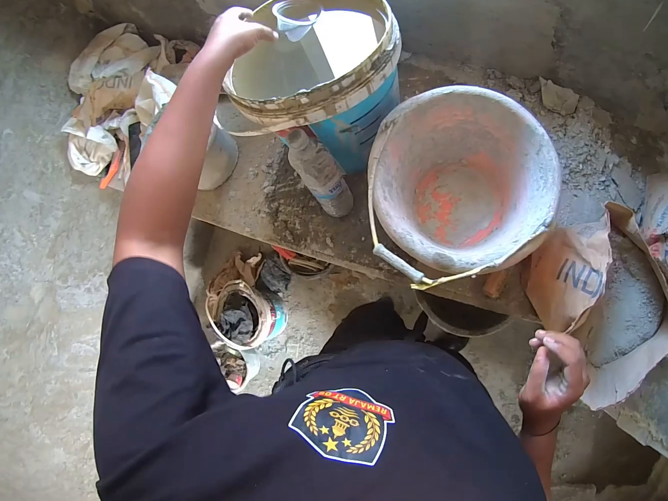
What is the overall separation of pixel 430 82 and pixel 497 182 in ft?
0.979

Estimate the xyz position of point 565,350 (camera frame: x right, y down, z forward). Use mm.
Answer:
(234, 105, 236)

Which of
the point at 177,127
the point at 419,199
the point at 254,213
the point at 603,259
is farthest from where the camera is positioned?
the point at 254,213

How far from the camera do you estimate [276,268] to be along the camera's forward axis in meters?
1.566

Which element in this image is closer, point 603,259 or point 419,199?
point 603,259

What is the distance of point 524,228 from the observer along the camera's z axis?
0.389 m

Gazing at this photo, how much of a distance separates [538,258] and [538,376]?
299mm

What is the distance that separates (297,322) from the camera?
5.165 feet

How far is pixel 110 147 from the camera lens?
2.715ft

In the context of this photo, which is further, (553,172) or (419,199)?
(419,199)

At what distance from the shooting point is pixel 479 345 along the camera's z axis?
1.355 m

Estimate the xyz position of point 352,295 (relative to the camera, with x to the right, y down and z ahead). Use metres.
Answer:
(0.091, 0.228, 1.547)

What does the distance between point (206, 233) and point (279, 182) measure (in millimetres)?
1205

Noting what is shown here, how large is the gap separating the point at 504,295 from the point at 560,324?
0.451 feet

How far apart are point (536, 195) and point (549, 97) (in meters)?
0.314

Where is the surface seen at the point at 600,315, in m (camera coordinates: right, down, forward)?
(0.501, 0.129, 0.411)

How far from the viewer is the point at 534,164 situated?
0.398 m

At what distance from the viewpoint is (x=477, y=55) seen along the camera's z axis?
0.554 metres

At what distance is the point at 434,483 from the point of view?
178mm

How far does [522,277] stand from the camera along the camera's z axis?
1.690ft

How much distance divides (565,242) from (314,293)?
1.288m

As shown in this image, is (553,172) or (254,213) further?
(254,213)

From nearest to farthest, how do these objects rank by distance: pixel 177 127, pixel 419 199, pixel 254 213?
1. pixel 177 127
2. pixel 419 199
3. pixel 254 213
